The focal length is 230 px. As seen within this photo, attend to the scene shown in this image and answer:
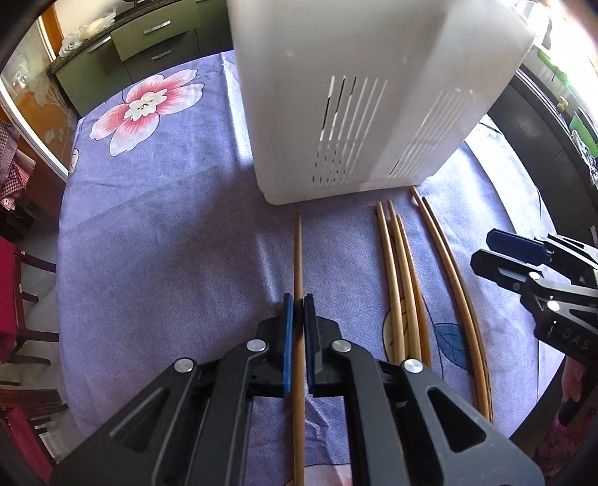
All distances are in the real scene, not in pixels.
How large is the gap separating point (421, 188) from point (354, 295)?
0.107m

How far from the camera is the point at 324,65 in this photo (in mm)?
59

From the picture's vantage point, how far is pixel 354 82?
0.067 metres

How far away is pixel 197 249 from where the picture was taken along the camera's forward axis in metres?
0.140

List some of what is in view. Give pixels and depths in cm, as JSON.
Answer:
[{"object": "purple tablecloth", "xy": [157, 239], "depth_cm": 14.1}]

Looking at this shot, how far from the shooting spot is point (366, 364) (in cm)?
6.9

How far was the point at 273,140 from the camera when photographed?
9.2cm

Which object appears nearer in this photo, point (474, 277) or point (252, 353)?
point (252, 353)

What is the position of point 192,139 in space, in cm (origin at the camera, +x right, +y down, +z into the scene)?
(-9.2, -9.3, 17.3)

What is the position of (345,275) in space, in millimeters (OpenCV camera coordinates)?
(30, 19, 139)

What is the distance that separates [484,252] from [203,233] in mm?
188

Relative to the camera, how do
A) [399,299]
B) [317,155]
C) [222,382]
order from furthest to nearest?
[399,299] > [317,155] > [222,382]

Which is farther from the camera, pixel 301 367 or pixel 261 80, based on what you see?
pixel 301 367

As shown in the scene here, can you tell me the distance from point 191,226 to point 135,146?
12.5cm

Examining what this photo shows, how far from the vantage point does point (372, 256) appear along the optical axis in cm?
14.5

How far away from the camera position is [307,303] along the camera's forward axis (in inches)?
4.42

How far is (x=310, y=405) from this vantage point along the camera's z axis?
111mm

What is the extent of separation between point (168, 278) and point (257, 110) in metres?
0.115
